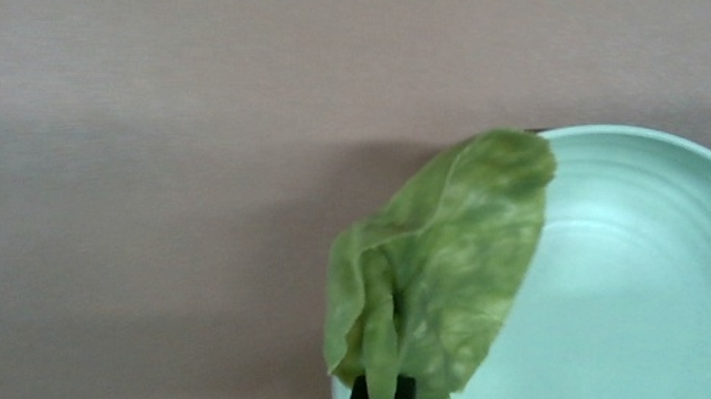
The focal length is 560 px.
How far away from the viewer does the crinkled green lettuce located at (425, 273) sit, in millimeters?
154 millimeters
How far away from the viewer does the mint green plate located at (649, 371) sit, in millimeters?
236 millimeters
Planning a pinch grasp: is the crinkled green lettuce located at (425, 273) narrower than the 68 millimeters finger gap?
yes
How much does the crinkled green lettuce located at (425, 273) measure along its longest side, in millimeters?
77 millimeters
